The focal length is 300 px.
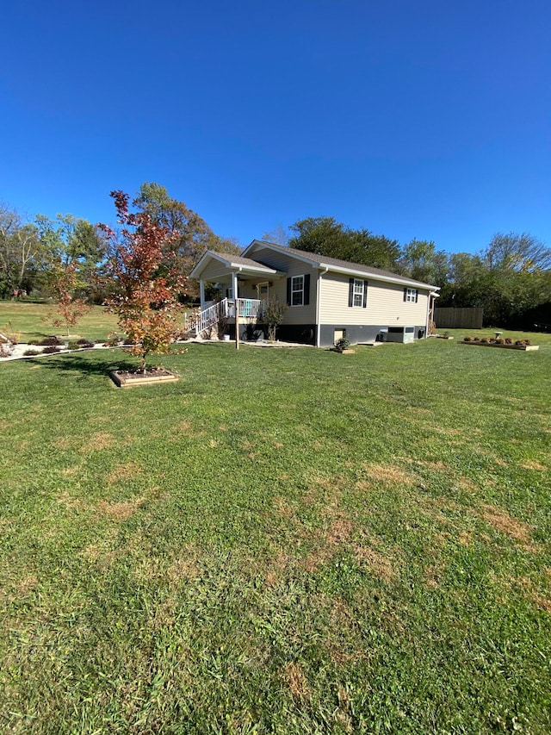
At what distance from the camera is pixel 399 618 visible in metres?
1.50

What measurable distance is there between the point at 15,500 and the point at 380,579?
271 centimetres

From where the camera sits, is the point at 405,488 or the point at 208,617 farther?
the point at 405,488

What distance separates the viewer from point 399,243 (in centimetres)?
3238

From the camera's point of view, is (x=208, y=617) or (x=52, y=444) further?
(x=52, y=444)

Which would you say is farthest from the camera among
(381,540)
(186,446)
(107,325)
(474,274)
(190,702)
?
(474,274)

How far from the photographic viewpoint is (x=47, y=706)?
1.13 m

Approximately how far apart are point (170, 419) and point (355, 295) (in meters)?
11.8

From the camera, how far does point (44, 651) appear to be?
4.33 feet

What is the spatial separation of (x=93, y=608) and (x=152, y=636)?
1.24 feet

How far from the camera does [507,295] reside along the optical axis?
78.2ft

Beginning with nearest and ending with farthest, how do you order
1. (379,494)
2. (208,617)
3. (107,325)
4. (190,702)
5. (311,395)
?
(190,702), (208,617), (379,494), (311,395), (107,325)

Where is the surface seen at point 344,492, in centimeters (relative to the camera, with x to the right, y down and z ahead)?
(58, 104, 251)

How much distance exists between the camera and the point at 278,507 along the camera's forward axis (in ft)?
7.55

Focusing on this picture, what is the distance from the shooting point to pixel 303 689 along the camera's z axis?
1207 mm

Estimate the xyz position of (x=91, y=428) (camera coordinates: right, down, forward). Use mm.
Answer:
(-2290, 762, 3740)

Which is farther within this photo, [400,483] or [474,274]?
[474,274]

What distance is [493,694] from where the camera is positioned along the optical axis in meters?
1.18

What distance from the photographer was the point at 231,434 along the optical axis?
11.8ft

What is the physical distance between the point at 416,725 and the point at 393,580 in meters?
0.64

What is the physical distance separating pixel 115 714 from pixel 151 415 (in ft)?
10.9

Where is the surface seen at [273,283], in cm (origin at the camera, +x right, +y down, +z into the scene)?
(-11, -408, 1465)

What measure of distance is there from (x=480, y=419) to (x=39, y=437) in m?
5.72
